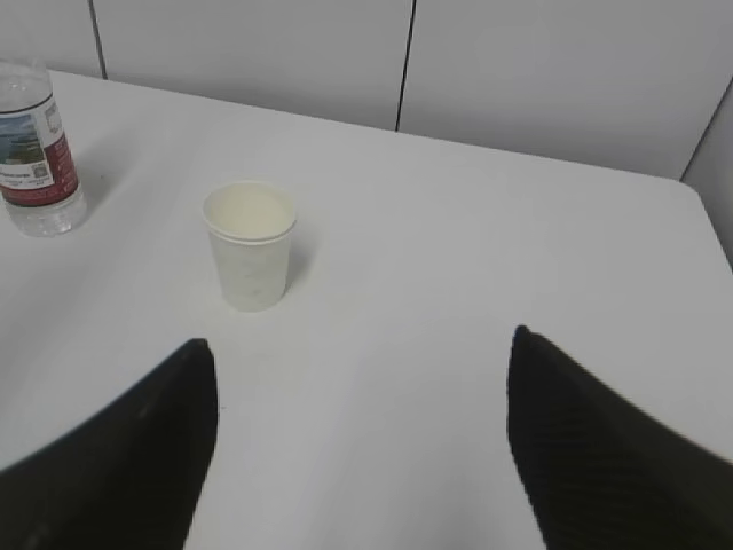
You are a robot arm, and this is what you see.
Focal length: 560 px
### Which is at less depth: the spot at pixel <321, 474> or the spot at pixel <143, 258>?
The spot at pixel <321, 474>

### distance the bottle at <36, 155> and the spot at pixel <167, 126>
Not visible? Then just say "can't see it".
23.4 cm

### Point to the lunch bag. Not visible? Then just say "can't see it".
can't see it

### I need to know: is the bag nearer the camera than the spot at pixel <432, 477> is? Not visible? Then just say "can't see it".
can't see it

